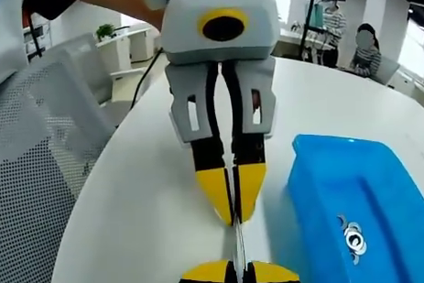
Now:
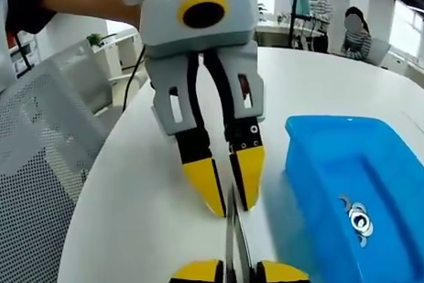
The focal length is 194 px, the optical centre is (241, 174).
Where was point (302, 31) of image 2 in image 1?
[314, 43]
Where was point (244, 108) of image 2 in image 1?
[253, 124]
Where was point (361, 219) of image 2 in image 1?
[355, 238]
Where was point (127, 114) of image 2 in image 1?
[136, 110]
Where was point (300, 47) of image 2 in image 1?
[310, 58]
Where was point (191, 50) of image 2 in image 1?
[210, 60]
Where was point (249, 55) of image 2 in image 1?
[265, 71]
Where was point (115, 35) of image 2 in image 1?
[128, 28]
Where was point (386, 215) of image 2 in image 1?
[380, 236]
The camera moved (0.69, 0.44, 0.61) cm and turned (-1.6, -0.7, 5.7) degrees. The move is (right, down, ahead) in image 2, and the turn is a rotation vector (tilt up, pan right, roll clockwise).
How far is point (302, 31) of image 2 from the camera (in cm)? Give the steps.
In image 1: (314, 43)
Lens distortion: too large to triangulate
Depth ≈ 160.4 cm
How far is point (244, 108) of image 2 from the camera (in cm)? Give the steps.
In image 1: (253, 124)
Lens distortion: small
Without the rotation = (253, 124) rotated by (1.6, 0.7, -5.7) degrees = (250, 117)
Disparity in y = 117 − 108 = 9 px, too small to triangulate
Depth ≈ 13.1 cm
